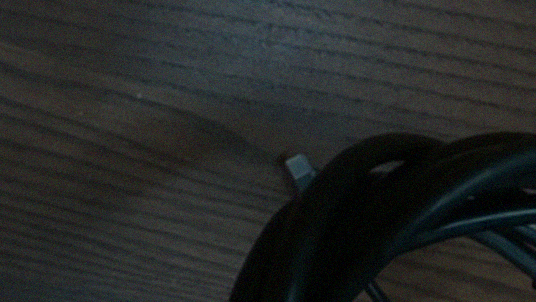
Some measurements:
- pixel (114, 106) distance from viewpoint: 20.1 centimeters
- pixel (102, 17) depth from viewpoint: 19.7 centimeters
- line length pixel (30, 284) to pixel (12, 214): 2.5 centimeters
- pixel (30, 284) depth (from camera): 20.1 centimeters
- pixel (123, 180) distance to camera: 20.4 centimeters
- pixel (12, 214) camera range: 19.7 centimeters
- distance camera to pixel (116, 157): 20.3 centimeters
